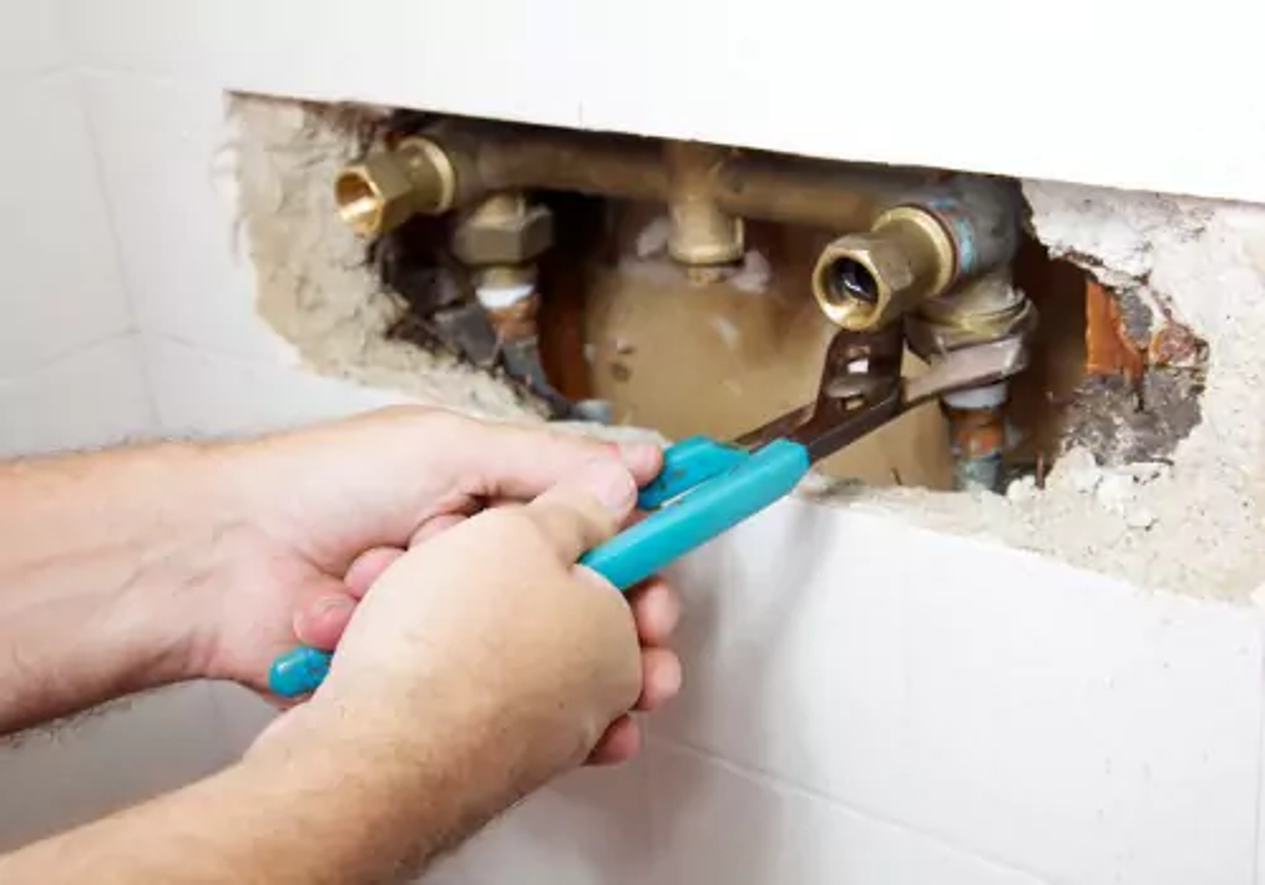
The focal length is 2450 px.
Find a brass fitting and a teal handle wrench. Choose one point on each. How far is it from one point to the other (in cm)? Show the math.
Brass fitting: pixel (884, 269), depth ≈ 66.5 cm
Teal handle wrench: pixel (747, 469), depth ≈ 66.1 cm
Offset in the image plane ≈ 6.6 cm
Depth offset = 66.5 - 66.1 = 0.4 cm
Straight-line distance = √(offset in the image plane² + depth offset²) = √(6.6² + 0.4²) = 6.6 cm
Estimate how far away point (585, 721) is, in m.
0.638
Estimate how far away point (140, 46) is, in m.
0.828
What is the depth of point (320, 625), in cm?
68.9
